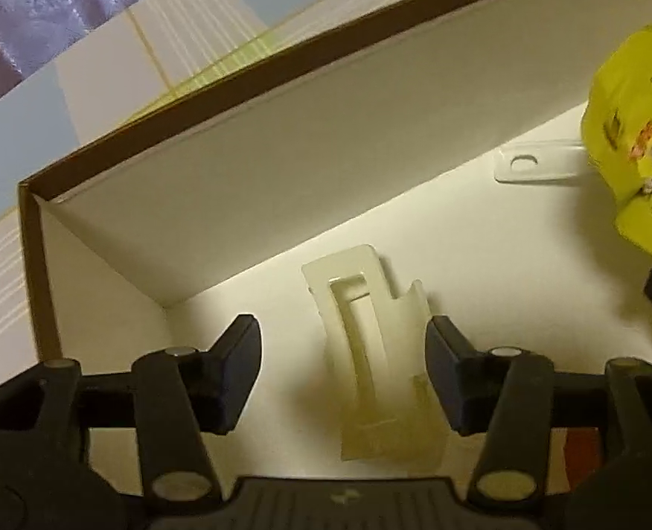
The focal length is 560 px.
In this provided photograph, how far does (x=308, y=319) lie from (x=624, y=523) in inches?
8.05

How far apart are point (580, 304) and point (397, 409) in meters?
0.097

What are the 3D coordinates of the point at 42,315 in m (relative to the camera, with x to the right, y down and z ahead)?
(-0.082, 0.017, 0.147)

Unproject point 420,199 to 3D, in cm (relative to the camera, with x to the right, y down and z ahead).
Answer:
(4.6, -3.1, 26.5)

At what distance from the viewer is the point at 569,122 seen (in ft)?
0.872

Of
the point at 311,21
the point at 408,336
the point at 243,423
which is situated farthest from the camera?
the point at 311,21

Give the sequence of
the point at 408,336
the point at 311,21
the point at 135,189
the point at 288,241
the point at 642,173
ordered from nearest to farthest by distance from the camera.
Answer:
1. the point at 642,173
2. the point at 135,189
3. the point at 408,336
4. the point at 288,241
5. the point at 311,21

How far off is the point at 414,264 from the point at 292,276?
5.7 centimetres

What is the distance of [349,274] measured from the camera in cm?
22.6

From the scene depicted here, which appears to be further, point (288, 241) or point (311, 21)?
point (311, 21)

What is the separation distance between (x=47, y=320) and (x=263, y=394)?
0.115m

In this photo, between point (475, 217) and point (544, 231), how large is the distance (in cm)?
3.4

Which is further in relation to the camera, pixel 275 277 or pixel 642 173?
pixel 275 277

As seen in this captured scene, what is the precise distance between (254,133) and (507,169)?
5.32 inches

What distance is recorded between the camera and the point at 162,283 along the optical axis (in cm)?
24.6

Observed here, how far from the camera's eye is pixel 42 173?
166mm

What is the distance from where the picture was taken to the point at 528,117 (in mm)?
256

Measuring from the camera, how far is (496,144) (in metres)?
0.264

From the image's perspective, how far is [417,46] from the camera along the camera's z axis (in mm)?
182

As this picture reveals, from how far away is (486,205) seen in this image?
0.846 ft

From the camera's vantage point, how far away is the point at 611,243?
0.238 metres

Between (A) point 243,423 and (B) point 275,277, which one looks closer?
(A) point 243,423

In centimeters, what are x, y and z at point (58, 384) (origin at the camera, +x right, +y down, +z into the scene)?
(-4.7, 2.2, 8.8)
